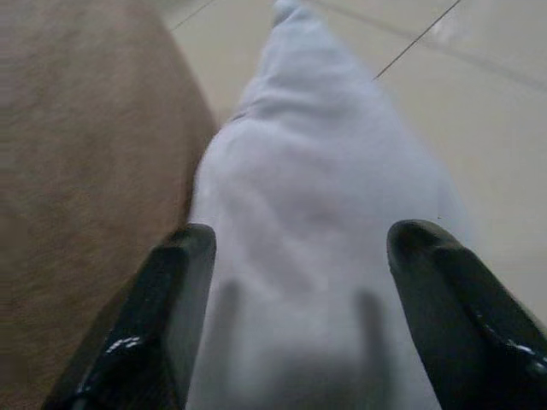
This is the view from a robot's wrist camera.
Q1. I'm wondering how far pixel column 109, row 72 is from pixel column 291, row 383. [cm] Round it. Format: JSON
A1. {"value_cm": 20}

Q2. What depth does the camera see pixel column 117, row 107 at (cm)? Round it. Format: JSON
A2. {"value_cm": 20}

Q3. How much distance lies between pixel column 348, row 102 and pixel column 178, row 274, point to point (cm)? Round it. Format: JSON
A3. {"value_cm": 17}

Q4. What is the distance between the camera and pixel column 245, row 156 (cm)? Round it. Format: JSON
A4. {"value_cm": 19}

